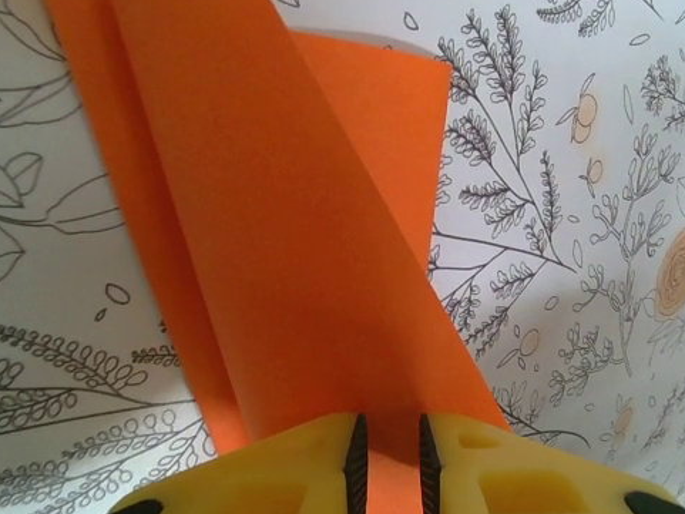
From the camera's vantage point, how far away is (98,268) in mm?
88

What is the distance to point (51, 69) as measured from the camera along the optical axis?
77 millimetres

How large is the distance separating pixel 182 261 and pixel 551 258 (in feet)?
0.36

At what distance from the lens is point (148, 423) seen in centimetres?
10.1

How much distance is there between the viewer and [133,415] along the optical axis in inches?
3.90

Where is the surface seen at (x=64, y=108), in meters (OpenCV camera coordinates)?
(-0.039, -0.021, 0.079)

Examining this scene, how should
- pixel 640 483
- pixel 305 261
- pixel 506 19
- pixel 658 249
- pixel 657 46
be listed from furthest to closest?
pixel 658 249
pixel 657 46
pixel 506 19
pixel 305 261
pixel 640 483

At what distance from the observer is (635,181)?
174mm

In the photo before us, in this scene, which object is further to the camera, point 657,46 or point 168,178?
point 657,46

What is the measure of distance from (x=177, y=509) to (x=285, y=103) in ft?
0.17

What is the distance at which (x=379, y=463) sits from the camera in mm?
98

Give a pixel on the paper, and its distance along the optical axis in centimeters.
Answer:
(279,204), 8.3 centimeters

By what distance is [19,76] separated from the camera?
0.246 feet

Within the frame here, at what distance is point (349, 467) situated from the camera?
0.08 metres

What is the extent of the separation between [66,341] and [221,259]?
0.03 m

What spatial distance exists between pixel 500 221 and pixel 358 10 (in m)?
0.07

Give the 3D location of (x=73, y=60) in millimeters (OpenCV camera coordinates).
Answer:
(-37, -27, 77)

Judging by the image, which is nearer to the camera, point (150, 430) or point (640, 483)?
point (640, 483)
